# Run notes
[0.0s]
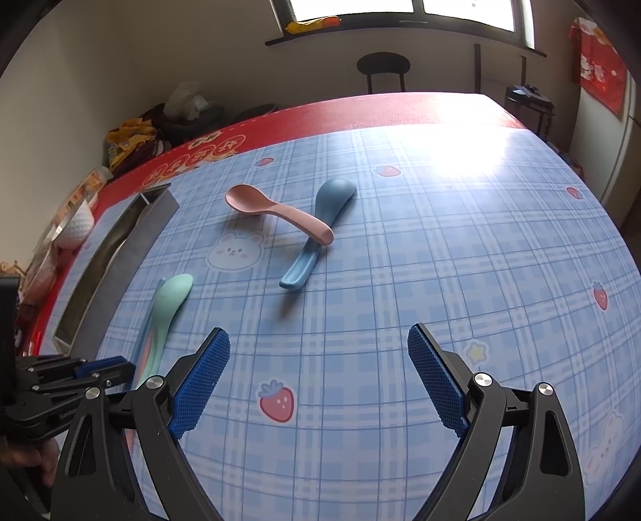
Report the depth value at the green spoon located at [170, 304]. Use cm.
approx. 19.6 centimetres
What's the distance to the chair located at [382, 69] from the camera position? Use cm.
approx. 82.9 centimetres
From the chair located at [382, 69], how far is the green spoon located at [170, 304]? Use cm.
approx. 119.8 centimetres
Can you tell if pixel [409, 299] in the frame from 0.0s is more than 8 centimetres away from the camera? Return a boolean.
true
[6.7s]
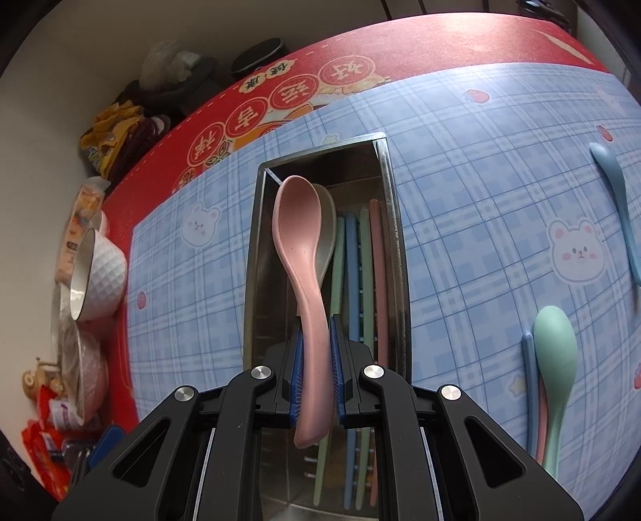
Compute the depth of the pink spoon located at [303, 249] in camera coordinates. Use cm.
approx. 13.1 centimetres
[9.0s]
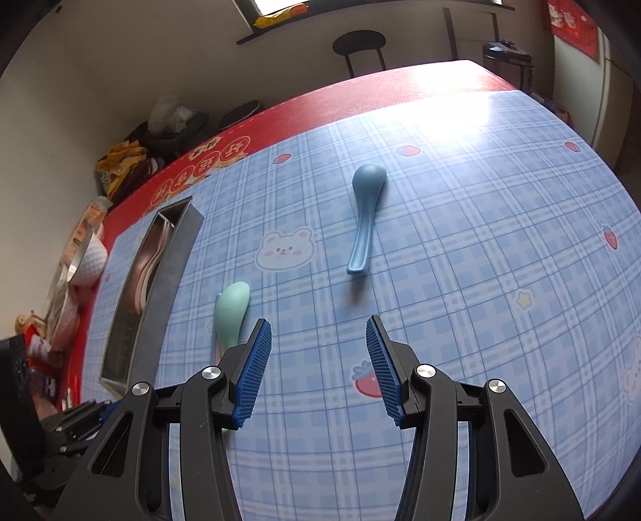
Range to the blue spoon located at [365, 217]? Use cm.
approx. 22.4 centimetres
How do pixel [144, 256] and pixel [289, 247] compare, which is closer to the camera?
pixel [289, 247]
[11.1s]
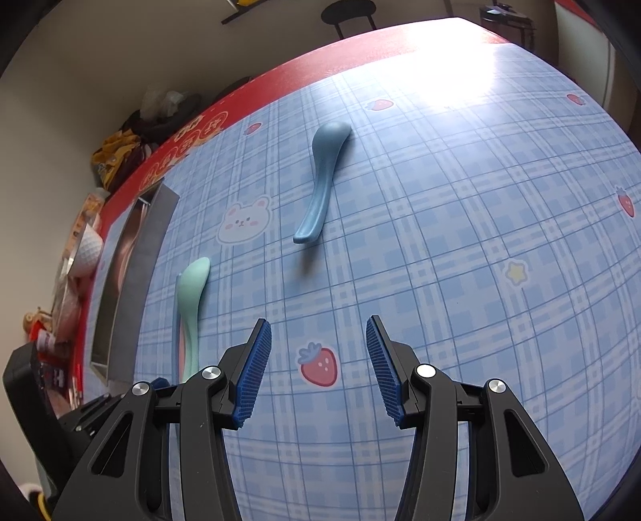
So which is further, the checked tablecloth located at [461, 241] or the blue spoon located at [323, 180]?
the blue spoon
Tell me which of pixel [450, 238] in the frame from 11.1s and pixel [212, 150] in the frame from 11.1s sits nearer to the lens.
pixel [450, 238] in the frame from 11.1s
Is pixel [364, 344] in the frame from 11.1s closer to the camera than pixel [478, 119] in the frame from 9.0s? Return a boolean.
true
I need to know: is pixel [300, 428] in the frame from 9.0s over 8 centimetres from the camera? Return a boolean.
true
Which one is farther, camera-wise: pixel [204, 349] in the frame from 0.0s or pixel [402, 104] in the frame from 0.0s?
pixel [402, 104] in the frame from 0.0s
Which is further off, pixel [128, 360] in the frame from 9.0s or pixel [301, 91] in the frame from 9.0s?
pixel [301, 91] in the frame from 9.0s
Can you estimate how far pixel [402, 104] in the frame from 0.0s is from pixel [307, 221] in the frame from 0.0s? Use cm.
approx. 37.2 centimetres
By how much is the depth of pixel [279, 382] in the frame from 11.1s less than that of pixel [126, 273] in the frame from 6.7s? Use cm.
15.1 centimetres
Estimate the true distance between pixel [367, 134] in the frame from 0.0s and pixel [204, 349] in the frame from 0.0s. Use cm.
approx. 35.1 centimetres
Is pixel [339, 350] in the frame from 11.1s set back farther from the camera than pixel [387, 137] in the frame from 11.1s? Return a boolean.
false
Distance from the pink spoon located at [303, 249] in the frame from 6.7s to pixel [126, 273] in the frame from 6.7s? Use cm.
approx. 33.4 centimetres
